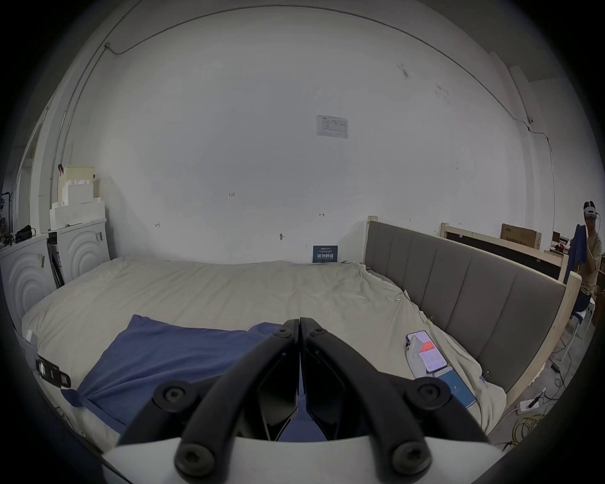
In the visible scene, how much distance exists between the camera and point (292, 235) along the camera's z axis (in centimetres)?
121.9

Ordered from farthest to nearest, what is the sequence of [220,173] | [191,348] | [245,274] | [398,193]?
[398,193], [220,173], [245,274], [191,348]

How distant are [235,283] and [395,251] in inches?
32.03

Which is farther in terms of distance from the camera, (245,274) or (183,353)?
(245,274)

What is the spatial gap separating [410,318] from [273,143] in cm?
122.4

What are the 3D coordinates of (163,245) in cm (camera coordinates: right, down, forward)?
(-108.2, 2.2, 112.2)

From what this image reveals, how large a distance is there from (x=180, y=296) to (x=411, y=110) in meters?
2.06

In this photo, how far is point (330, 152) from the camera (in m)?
1.12

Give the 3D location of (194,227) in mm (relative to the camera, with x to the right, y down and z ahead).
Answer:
(-776, -104, 1128)

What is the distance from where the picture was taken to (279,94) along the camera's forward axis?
985 millimetres

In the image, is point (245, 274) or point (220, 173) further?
point (220, 173)

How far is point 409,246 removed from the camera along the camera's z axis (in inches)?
27.69

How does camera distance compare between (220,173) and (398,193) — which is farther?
(398,193)

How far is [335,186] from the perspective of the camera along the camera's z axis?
1177mm

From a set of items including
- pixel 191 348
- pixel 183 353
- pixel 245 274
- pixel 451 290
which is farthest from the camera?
pixel 245 274

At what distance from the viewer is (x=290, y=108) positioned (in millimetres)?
1022

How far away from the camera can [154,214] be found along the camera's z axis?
1065 millimetres

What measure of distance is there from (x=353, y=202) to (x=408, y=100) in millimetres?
1112

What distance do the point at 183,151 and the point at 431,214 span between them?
2.06 metres

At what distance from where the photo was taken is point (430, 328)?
1.511 ft

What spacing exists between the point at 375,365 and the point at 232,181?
1.23 metres

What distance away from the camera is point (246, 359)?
0.205ft

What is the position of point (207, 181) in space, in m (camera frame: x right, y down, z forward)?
(-0.655, -0.418, 1.075)
